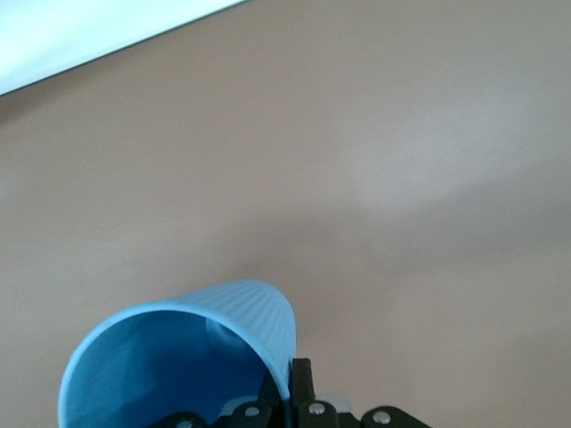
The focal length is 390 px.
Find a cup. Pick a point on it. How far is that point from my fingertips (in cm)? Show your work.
Where the fingertips would meet: pixel (291, 378), depth ≈ 16.4 cm
Cup: pixel (192, 351), depth ≈ 21.4 cm
Forward = object depth - fingertip depth = 21.4 - 16.4 = 5.0 cm
Right of the fingertips ≈ -5.8 cm
Down from the fingertips ≈ 0.4 cm
Total distance = sqrt(forward^2 + right^2 + down^2) = sqrt(5.0^2 + (-5.8)^2 + 0.4^2) = 7.7 cm
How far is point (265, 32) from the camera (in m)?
0.375
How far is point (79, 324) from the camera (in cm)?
42.9
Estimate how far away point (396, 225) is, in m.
0.383
